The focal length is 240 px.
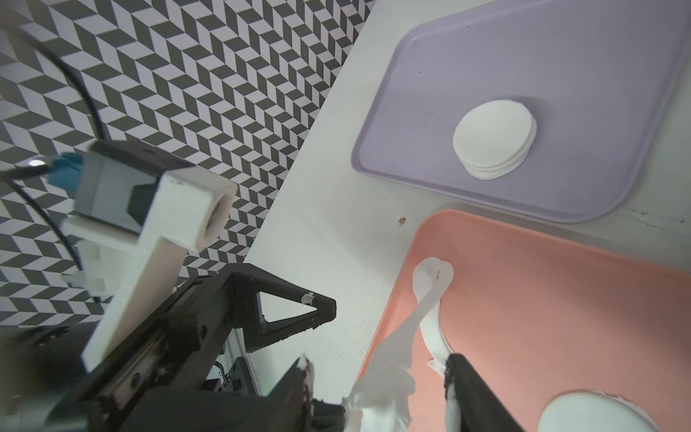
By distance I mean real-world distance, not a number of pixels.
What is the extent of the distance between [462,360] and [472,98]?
0.273 metres

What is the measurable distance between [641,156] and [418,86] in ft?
0.776

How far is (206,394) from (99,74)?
1.634 ft

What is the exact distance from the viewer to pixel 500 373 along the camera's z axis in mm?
184

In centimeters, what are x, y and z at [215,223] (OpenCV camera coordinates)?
(-6.6, 0.0, 11.1)

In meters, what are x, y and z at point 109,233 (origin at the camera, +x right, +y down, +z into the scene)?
(-0.100, 0.004, 0.097)

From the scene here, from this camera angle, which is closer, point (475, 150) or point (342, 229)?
point (475, 150)

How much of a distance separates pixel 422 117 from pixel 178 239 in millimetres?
293

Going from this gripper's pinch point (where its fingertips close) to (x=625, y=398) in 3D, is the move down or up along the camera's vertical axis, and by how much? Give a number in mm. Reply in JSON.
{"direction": "down", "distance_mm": 47}

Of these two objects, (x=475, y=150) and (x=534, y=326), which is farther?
(x=475, y=150)

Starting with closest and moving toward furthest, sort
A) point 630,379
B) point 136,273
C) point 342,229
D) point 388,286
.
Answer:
point 136,273, point 630,379, point 388,286, point 342,229

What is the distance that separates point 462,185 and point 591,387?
0.169m

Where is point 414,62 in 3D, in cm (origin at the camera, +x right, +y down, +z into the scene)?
(8.2, -21.8, 35.0)

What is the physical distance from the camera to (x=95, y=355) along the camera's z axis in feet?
0.337

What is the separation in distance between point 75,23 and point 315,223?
0.409 metres

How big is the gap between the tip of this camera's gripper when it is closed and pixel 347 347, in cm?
20.5

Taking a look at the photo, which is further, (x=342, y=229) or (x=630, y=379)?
(x=342, y=229)

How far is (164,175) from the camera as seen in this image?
96 mm

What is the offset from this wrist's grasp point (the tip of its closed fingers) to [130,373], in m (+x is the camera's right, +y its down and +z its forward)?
(-0.100, 0.007, 0.006)

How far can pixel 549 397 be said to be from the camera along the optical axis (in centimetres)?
16.4

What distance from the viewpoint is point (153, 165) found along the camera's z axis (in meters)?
0.096

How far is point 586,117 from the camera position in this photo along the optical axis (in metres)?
0.199

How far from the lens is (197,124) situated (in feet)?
1.471

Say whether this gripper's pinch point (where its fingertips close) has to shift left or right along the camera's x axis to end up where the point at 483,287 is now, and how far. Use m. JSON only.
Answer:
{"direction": "right", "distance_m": 0.103}

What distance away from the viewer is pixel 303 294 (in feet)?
0.595

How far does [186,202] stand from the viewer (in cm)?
9.9

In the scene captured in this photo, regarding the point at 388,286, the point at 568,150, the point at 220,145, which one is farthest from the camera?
the point at 220,145
